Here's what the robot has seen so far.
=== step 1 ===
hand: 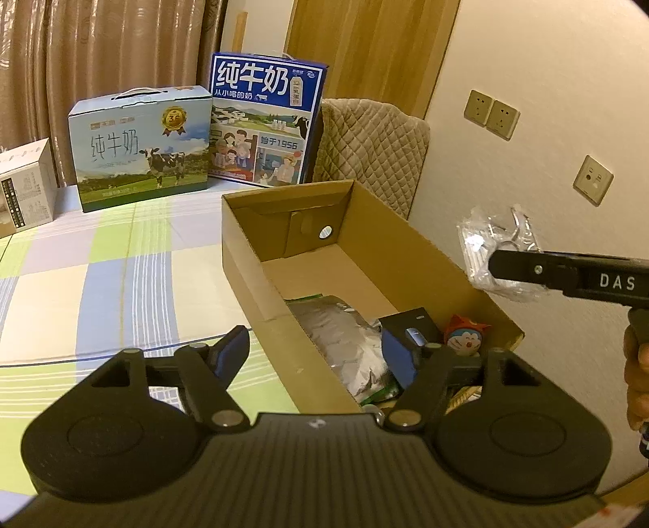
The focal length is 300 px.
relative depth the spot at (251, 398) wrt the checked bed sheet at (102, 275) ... -7 cm
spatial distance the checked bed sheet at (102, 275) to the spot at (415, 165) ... 87 cm
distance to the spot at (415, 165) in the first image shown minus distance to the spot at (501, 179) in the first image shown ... 20 cm
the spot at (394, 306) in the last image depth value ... 45 cm
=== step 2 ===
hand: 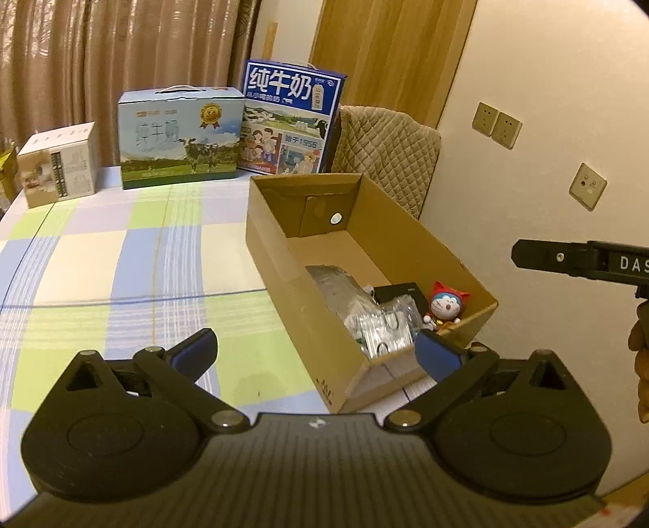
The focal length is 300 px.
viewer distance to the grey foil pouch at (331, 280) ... 41 cm
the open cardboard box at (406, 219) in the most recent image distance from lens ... 46 cm
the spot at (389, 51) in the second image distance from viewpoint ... 68 cm
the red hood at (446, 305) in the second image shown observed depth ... 34 cm
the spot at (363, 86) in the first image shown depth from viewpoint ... 69 cm
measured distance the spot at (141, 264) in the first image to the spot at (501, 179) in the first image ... 83 cm
